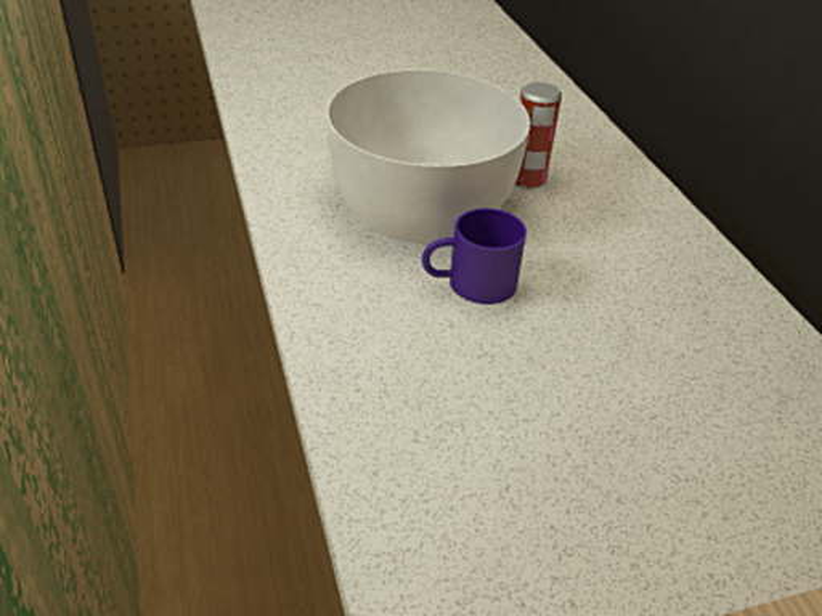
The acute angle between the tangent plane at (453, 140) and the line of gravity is 19°.
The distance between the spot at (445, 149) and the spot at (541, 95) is 16.5 cm.
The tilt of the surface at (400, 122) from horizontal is 77°.
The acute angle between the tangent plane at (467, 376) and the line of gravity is 90°.
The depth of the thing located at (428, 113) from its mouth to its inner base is 12.4 cm.
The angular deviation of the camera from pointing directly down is 49°.
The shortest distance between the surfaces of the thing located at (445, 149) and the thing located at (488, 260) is 1.9 cm.
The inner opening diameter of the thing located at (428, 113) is 24.1 cm.
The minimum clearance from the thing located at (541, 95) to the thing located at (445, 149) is 1.0 cm.
